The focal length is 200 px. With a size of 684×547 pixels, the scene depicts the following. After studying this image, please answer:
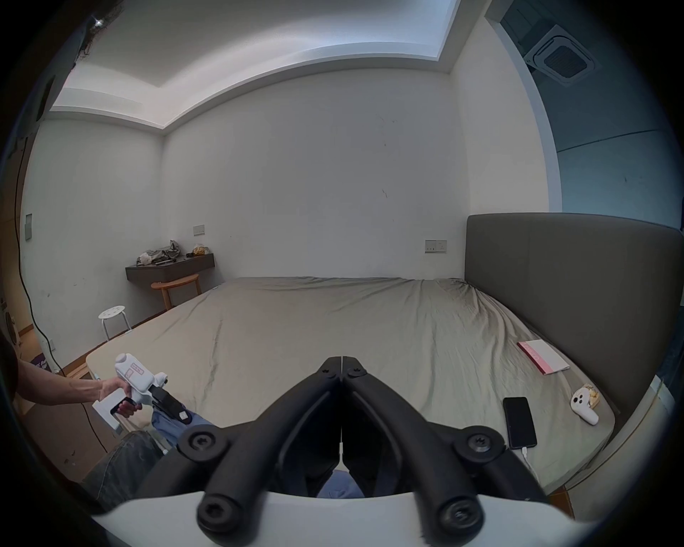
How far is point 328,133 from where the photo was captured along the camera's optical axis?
134.8 centimetres

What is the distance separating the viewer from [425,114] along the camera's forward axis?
1.187 metres

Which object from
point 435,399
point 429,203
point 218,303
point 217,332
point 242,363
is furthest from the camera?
point 429,203

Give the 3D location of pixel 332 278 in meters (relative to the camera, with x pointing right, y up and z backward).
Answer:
(-0.078, -0.036, -1.579)

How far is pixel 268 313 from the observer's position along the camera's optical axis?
98.0 centimetres

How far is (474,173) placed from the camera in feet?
3.810

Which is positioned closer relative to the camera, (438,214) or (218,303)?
(218,303)

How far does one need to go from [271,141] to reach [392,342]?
1744 mm

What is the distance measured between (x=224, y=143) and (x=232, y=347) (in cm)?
188.6

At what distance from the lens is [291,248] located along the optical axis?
1613 millimetres

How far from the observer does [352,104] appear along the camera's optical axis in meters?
1.256

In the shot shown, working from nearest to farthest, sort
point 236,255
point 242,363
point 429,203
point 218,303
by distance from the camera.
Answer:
point 242,363, point 218,303, point 429,203, point 236,255

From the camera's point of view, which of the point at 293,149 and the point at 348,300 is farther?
the point at 293,149

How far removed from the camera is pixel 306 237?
61.92 inches

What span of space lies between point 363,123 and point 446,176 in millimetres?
759

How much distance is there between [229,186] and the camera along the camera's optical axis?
61.73 inches

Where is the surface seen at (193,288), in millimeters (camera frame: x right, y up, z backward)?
(-1320, -127, -1484)

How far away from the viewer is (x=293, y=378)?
532 millimetres

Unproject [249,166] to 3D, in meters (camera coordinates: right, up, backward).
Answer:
(-0.814, 0.945, -1.499)

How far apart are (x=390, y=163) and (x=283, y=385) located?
1.512 meters

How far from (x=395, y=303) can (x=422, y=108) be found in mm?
1532

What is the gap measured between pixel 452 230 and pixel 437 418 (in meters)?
1.371
